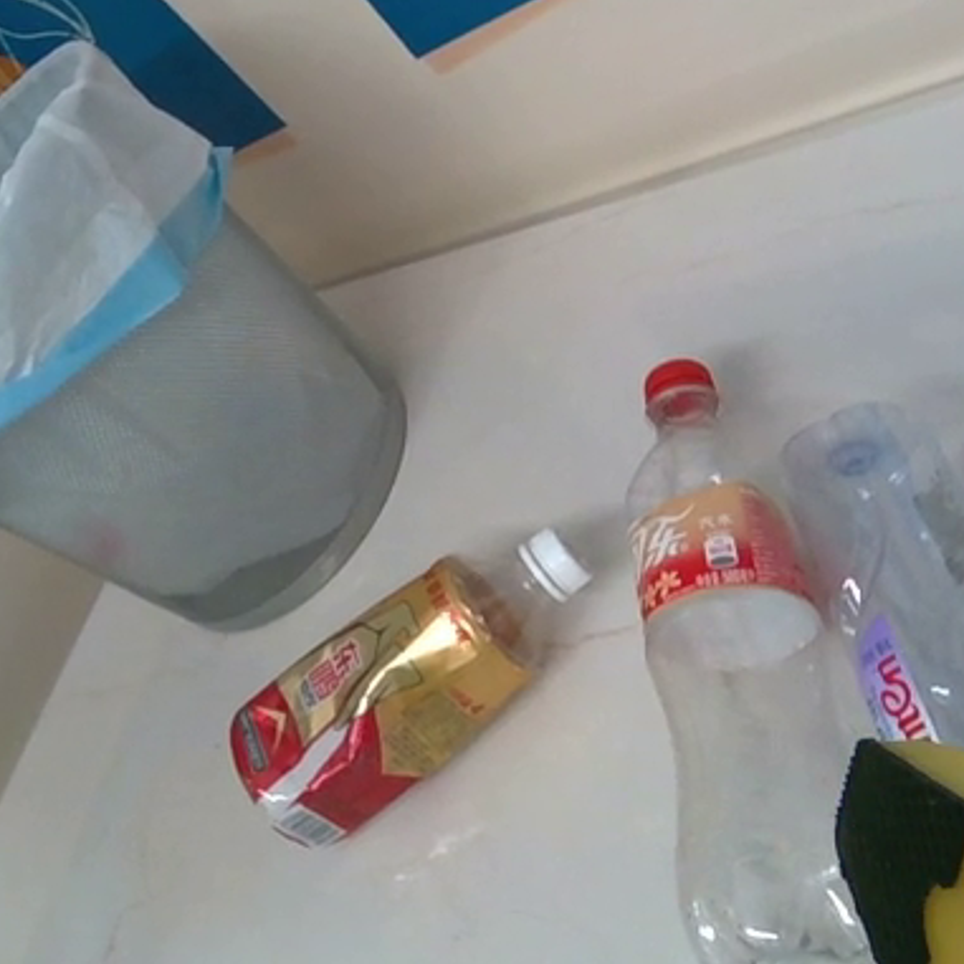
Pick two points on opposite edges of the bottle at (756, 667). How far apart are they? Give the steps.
Real size ≈ 6.1 cm
Opposite edges: (655, 682), (835, 657)
Size in the image = √((835 - 655)² + (682 - 657)²) = 182 px
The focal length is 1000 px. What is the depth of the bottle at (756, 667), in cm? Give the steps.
Distance from the camera = focal length · real size / size in the image = 1000 · 6.1 / 182 = 33.5 cm
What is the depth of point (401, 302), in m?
0.715
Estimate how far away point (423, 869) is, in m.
0.433
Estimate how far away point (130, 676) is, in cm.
68.1
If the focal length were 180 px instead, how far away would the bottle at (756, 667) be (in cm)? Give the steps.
Distance from the camera = focal length · real size / size in the image = 180 · 6.1 / 182 = 6.0 cm
